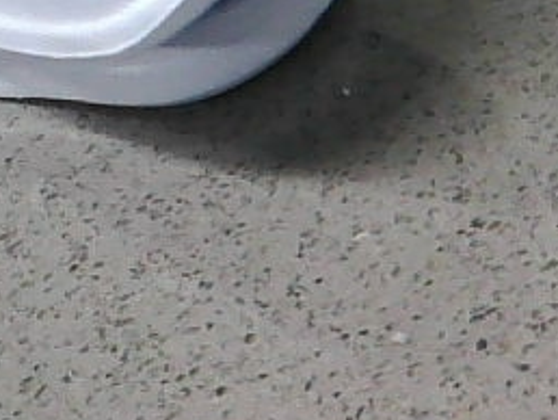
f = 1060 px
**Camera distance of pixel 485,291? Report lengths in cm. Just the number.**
21.6

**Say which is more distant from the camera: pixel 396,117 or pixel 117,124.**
pixel 117,124

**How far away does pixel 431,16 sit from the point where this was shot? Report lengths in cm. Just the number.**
28.8

